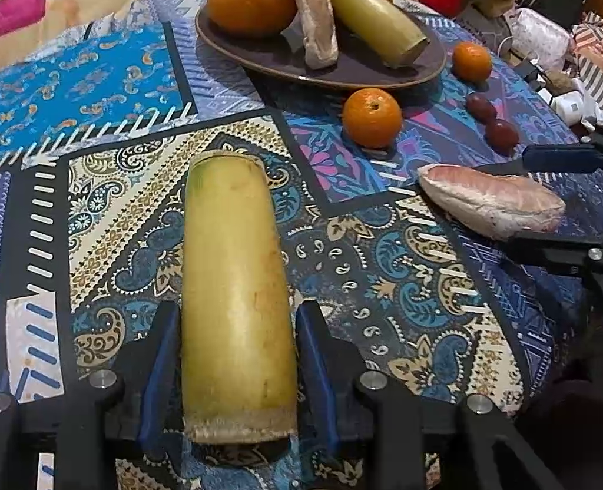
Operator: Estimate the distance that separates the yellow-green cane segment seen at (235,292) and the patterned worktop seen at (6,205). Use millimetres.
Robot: Roughly 148 millimeters.
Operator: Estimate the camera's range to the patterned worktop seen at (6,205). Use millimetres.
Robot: Roughly 144 millimeters.
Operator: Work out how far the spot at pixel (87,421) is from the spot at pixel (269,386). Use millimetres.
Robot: Roughly 48 millimeters.
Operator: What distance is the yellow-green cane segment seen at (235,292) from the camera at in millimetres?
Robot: Roughly 98 millimeters.
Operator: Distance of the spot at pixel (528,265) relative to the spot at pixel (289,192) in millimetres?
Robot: Roughly 127 millimeters.
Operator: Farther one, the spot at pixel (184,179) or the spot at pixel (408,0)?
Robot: The spot at pixel (408,0).
